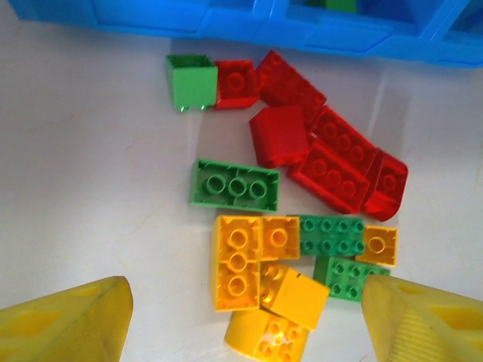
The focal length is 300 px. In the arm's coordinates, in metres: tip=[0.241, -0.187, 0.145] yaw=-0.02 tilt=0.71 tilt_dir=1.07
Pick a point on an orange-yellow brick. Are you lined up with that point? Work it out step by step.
Orange-yellow brick: pixel (237, 234)
Going straight down, the gripper lands at: (180, 257)
Error right in the image ~ 0.037 m
Error up in the image ~ 0.017 m
Image right, in the arm's axes = (cos(yaw), sin(yaw)) = (cos(-0.02), sin(-0.02)) = (1.000, -0.020)
Image up, in the arm's axes = (-sin(yaw), cos(yaw)) = (0.020, 1.000)
Move = error right * image right + error up * image up = 0.037 * (1.000, -0.020) + 0.017 * (0.020, 1.000) = (0.037, 0.016) m
New position = tip + move = (0.241, -0.187) + (0.037, 0.016) = (0.278, -0.171) m
Distance to move = sqrt(0.037**2 + 0.016**2) = 0.040 m
Lined up (within 0.02 m)? 0.040 >= 0.02, so no
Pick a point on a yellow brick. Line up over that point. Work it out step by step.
Yellow brick: pixel (292, 296)
Going straight down, the gripper lands at: (180, 257)
Error right in the image ~ 0.074 m
Error up in the image ~ -0.027 m
Image right, in the arm's axes = (cos(yaw), sin(yaw)) = (cos(-0.02), sin(-0.02)) = (1.000, -0.020)
Image up, in the arm's axes = (-sin(yaw), cos(yaw)) = (0.020, 1.000)
Move = error right * image right + error up * image up = 0.074 * (1.000, -0.020) + (-0.027) * (0.020, 1.000) = (0.073, -0.028) m
New position = tip + move = (0.241, -0.187) + (0.073, -0.028) = (0.314, -0.215) m
Distance to move = sqrt(0.073**2 + (-0.028)**2) = 0.078 m
Already lined up (within 0.02 m)? 0.078 >= 0.02, so no
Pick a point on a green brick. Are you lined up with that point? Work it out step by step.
Green brick: pixel (225, 185)
Going straight down, the gripper lands at: (180, 257)
Error right in the image ~ 0.027 m
Error up in the image ~ 0.052 m
Image right, in the arm's axes = (cos(yaw), sin(yaw)) = (cos(-0.02), sin(-0.02)) = (1.000, -0.020)
Image up, in the arm's axes = (-sin(yaw), cos(yaw)) = (0.020, 1.000)
Move = error right * image right + error up * image up = 0.027 * (1.000, -0.020) + 0.052 * (0.020, 1.000) = (0.028, 0.051) m
New position = tip + move = (0.241, -0.187) + (0.028, 0.051) = (0.269, -0.136) m
Distance to move = sqrt(0.028**2 + 0.051**2) = 0.058 m
Lined up (within 0.02 m)? 0.058 >= 0.02, so no
